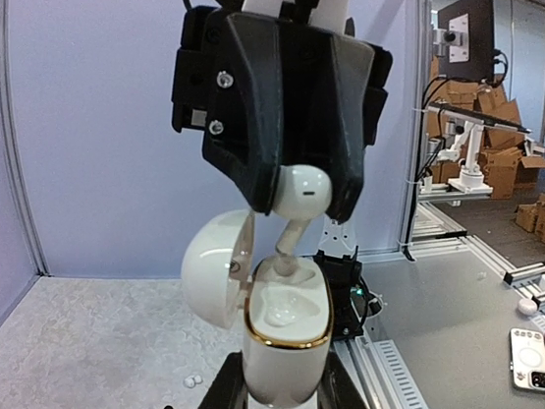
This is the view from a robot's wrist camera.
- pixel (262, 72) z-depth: 9.7 cm
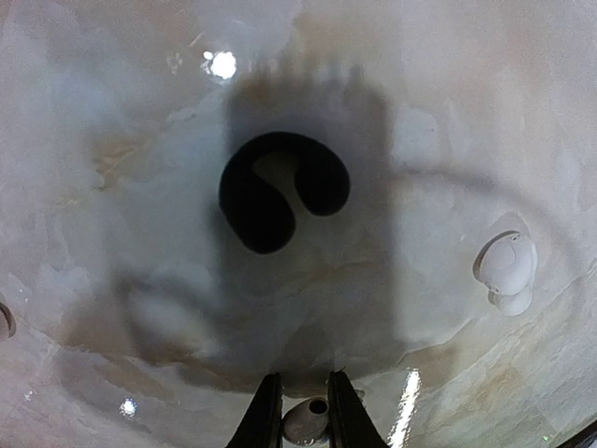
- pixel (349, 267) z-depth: 8.1 cm
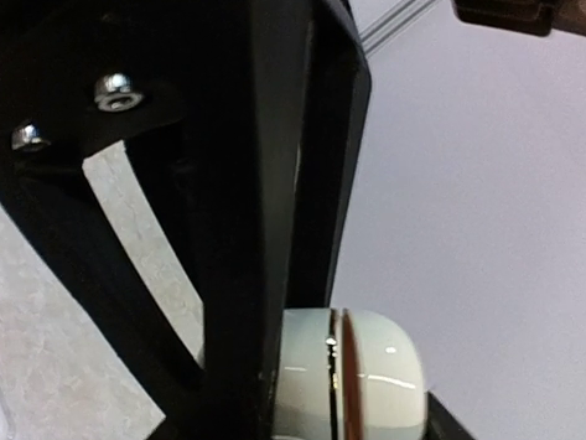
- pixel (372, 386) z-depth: 6.9 cm
